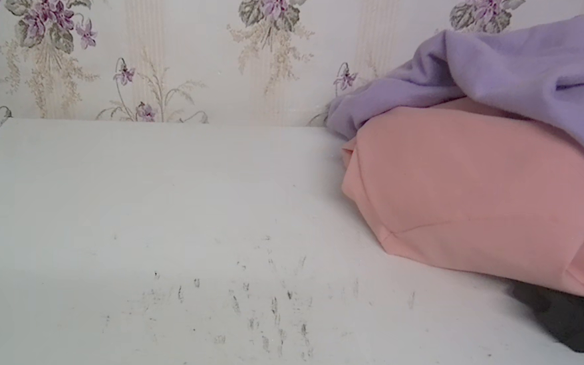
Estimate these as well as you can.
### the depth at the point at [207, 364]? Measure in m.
Close to 0.249 metres.

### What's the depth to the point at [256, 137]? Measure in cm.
Approximately 46.6 centimetres.

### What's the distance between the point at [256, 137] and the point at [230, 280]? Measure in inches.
About 7.6 inches, straight-line.

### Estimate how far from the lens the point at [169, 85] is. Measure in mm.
Close to 486 millimetres.

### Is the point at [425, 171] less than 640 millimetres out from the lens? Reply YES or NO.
YES

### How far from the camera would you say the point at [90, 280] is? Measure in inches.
The camera is 11.5 inches from the point at [90, 280].

